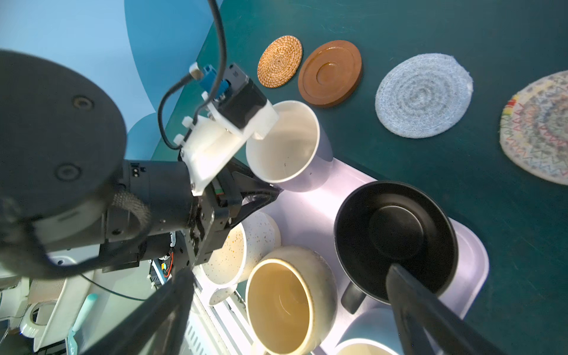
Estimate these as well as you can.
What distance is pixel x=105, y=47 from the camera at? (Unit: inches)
Approximately 18.5 in.

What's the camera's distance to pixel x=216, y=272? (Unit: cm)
Approximately 27.1 cm.

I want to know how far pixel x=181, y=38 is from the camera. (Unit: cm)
Approximately 55.8 cm.

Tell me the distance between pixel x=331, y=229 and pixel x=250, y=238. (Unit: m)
Approximately 0.116 m.

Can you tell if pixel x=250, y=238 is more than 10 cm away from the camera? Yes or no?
Yes.

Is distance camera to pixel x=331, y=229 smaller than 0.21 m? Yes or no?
No.

